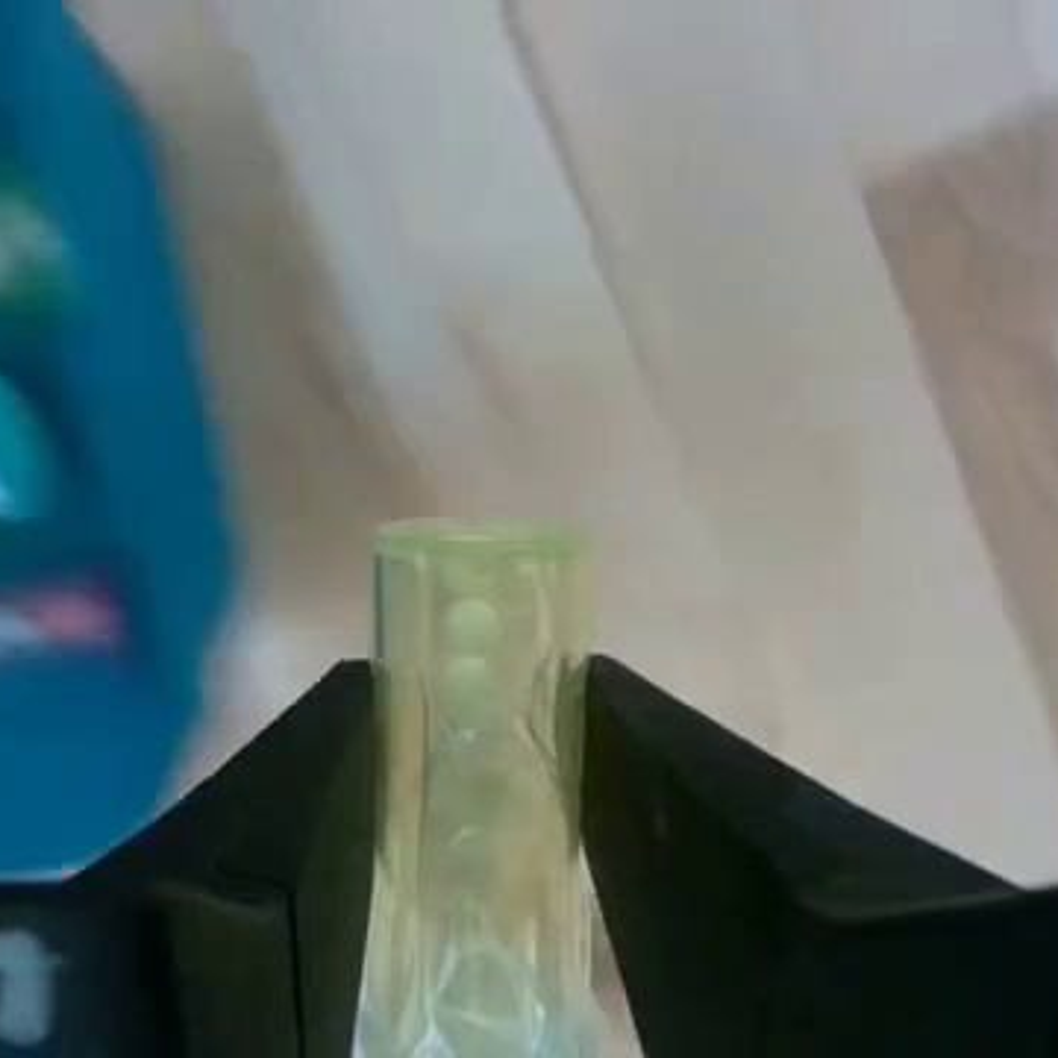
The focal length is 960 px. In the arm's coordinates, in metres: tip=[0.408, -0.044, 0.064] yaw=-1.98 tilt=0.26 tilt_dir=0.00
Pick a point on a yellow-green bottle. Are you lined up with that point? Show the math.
Yellow-green bottle: pixel (480, 768)
Spot straight below the gripper: (486, 704)
Gap right in the image: about -0.001 m
Gap up in the image: about -0.005 m
Image right, in the arm's axes = (cos(yaw), sin(yaw)) = (cos(-1.98), sin(-1.98)) = (-0.398, -0.917)
Image up, in the arm's axes = (-sin(yaw), cos(yaw)) = (0.917, -0.398)
Move = gap right * image right + gap up * image up = -0.001 * (-0.398, -0.917) + (-0.005) * (0.917, -0.398) = (-0.004, 0.003) m
Target = tip + move = (0.408, -0.044) + (-0.004, 0.003) = (0.404, -0.041) m
Length of the move = sqrt((-0.004)^2 + 0.003^2) = 0.005 m
Lined up (within 0.02 m)? 0.005 < 0.02, so yes
